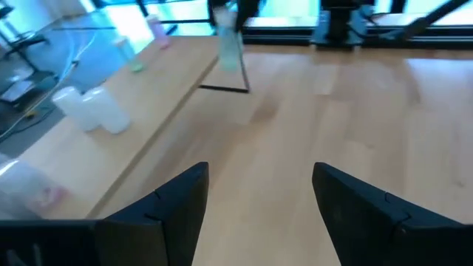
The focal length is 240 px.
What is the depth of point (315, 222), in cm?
34.0
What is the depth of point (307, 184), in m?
0.383
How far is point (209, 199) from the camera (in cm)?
40.3
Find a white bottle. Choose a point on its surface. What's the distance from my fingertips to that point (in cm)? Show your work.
Where the fingertips would meet: pixel (260, 177), depth ≈ 11.0 cm
White bottle: pixel (112, 117), depth ≈ 32.3 cm
Ahead = object depth − fingertip depth = 32.3 − 11.0 = 21.3 cm
Right of the fingertips ≈ -18.1 cm
Down from the fingertips ≈ -4.3 cm
Total distance = √(ahead² + right² + down²) = √(21.3² + (-18.1)² + (-4.3)²) = 28.3 cm
